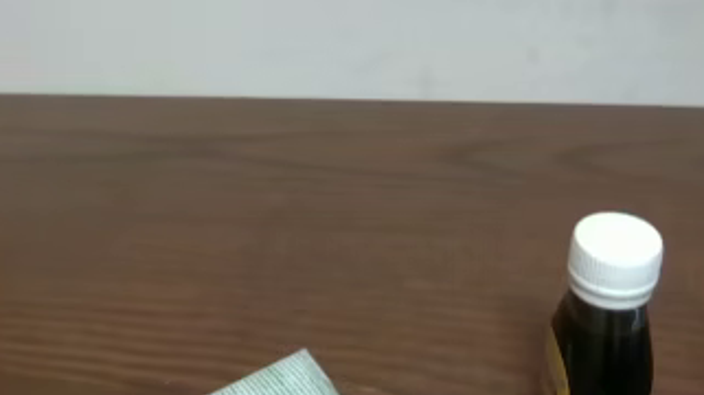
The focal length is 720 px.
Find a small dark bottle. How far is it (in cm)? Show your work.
Position in the image: (597, 363)
Edge pixels: (544, 349), (653, 364)
Apparent span = √((653 - 544)² + (364 - 349)²) = 110 px
Actual span ≈ 3.8 cm
Depth = focal length · actual span / apparent span = 720 · 3.8 / 110 = 24.9 cm
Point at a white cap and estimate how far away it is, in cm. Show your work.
Position in the image: (617, 244)
Edge pixels: (615, 213), (615, 308)
Apparent span = 308 - 213 = 95 px
Actual span ≈ 3.2 cm
Depth = focal length · actual span / apparent span = 720 · 3.2 / 95 = 24.3 cm
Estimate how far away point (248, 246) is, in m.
0.435
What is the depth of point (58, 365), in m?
0.352
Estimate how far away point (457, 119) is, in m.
0.580
